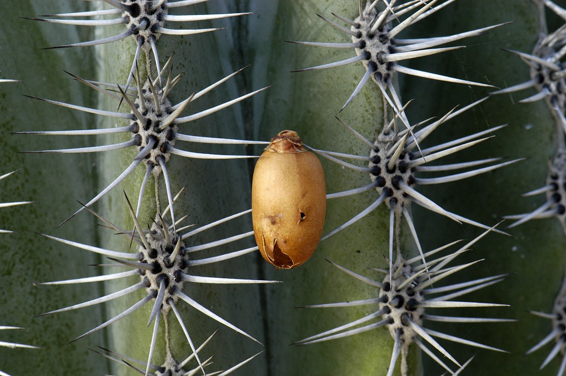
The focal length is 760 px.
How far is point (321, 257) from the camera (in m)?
0.299
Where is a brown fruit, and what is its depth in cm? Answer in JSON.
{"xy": [287, 201], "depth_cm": 24.5}
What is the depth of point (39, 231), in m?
0.299
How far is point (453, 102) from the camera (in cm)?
32.2
